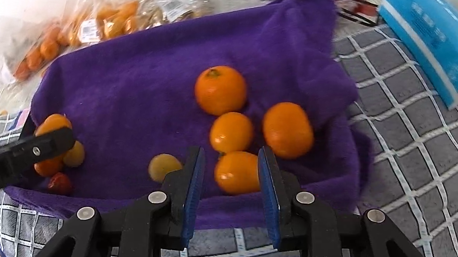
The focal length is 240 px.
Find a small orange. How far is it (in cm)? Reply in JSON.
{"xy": [218, 87], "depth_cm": 18.8}
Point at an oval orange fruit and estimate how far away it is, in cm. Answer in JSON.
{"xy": [231, 132], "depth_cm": 16.8}
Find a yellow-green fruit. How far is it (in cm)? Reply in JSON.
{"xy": [165, 163], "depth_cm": 16.7}
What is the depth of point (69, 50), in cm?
36.3
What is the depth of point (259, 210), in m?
0.128
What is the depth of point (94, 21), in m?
0.316
